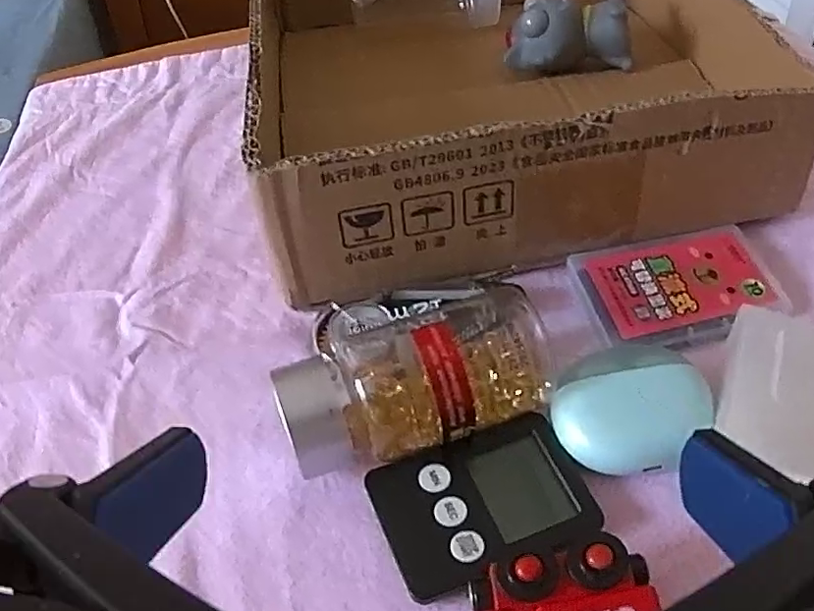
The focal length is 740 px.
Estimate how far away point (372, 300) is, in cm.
29.8
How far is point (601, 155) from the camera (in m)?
0.282
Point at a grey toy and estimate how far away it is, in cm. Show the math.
Pixel: (552, 34)
Endpoints: (510, 33), (628, 26)
Size in the image = √((628 − 510)² + (33 − 26)²) = 118 px
Physical size ≈ 6.6 cm
Distance = focal length × physical size ÷ size in the image = 740 × 6.6 ÷ 118 = 41.4 cm
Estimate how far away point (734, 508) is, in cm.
11.1
